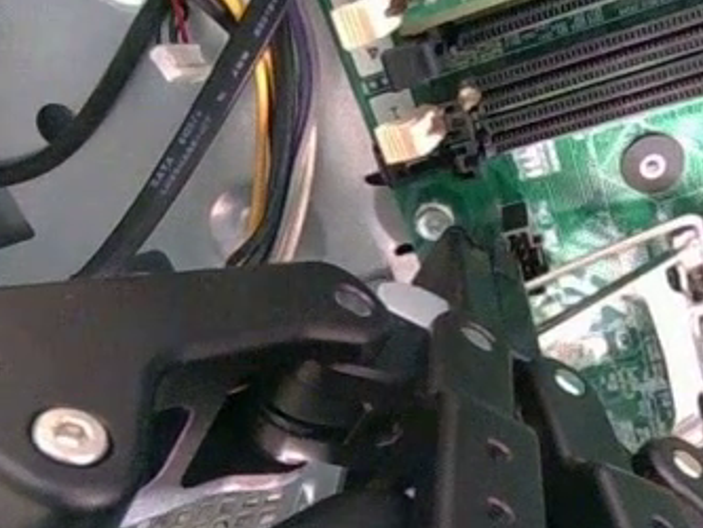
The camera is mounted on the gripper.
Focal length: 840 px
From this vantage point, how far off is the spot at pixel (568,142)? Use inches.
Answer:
6.3 in.
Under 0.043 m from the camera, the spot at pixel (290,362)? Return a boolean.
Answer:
False
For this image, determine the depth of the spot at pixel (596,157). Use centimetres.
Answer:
16.2 cm.
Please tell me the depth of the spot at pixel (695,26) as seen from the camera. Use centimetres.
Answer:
14.3 cm.
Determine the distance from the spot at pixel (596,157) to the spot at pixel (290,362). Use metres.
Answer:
0.085 m.
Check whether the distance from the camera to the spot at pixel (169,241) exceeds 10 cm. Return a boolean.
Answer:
True
